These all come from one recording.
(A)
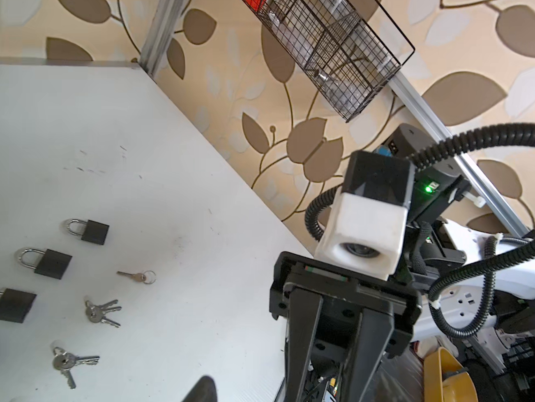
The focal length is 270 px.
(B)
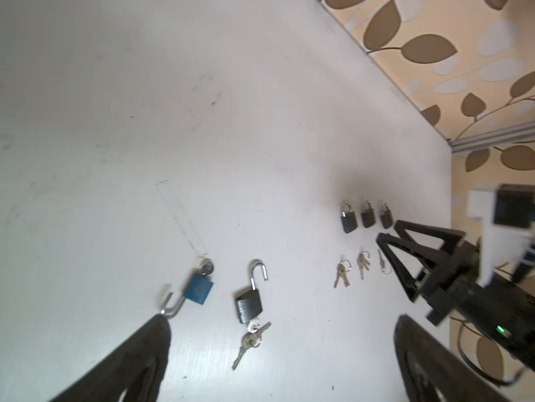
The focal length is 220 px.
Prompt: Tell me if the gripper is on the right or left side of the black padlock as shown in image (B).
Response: left

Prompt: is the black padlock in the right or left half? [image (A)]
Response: left

